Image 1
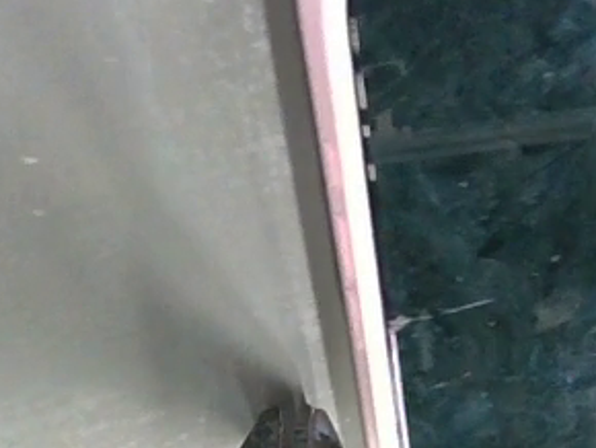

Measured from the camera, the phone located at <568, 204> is fourteen centimetres away.
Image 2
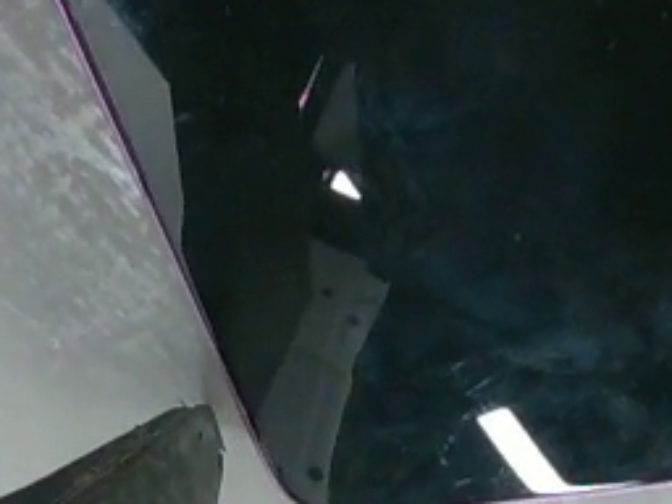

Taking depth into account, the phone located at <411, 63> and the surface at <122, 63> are three centimetres apart.
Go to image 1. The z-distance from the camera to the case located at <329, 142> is twelve centimetres.
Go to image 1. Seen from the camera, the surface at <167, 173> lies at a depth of twelve centimetres.
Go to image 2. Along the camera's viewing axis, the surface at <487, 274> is thirteen centimetres out.
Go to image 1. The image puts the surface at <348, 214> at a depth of thirteen centimetres.
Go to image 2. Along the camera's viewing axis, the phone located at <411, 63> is twelve centimetres out.
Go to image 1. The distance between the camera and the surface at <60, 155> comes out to eleven centimetres.
